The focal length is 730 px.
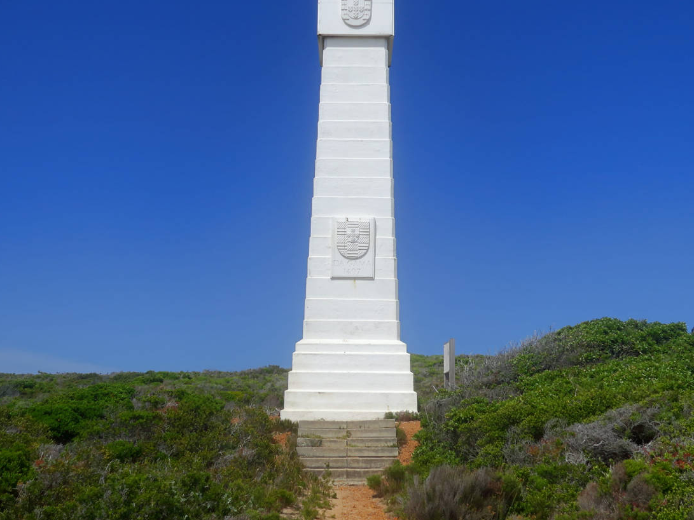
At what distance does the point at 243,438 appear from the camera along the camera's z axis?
11561mm

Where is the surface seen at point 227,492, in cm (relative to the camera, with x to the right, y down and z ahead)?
(-130, 251, 822)

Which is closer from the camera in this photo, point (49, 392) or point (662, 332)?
point (662, 332)

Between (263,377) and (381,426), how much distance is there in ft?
43.4

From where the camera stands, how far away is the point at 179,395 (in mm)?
15467

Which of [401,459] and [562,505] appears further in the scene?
[401,459]

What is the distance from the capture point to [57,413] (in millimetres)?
12849

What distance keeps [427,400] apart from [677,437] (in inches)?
272

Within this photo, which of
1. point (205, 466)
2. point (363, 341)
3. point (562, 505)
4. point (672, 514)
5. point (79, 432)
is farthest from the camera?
point (363, 341)

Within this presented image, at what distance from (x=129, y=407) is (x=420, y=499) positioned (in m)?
6.33

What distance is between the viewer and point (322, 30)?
16.1 metres

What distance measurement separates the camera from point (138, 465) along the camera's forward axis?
30.5ft

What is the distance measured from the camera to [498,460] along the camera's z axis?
944cm

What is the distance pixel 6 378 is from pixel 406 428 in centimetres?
1964

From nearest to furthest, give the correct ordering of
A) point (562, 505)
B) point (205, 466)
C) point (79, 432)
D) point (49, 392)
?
point (562, 505) < point (205, 466) < point (79, 432) < point (49, 392)

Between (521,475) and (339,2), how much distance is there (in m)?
11.5

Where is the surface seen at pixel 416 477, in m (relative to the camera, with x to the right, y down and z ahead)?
(0.87, 2.71, 9.44)

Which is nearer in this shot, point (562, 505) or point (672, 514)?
point (672, 514)

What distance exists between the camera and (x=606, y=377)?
530 inches

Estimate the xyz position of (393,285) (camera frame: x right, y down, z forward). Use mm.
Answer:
(959, 514, 15181)

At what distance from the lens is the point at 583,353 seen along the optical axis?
663 inches

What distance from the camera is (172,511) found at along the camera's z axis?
7.35 meters

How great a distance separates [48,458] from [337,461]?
14.8ft
